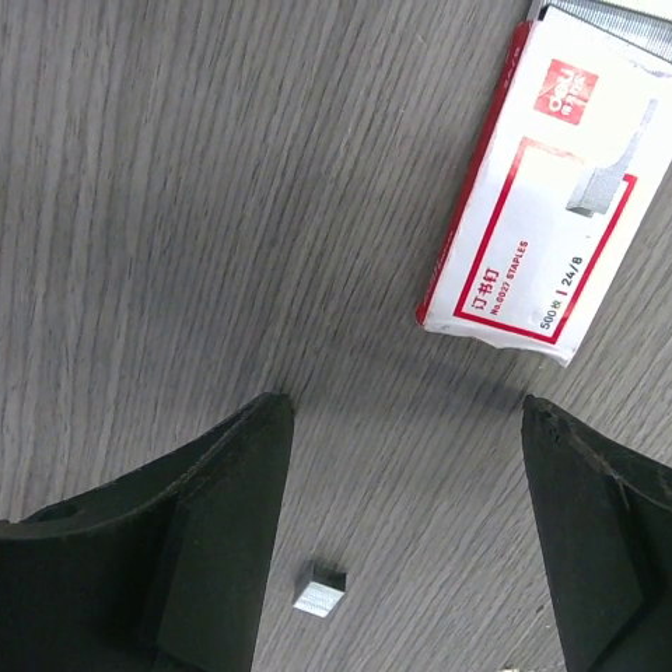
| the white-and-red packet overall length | 6.8 centimetres |
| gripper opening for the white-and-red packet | 3.9 centimetres |
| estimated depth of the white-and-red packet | 11.0 centimetres |
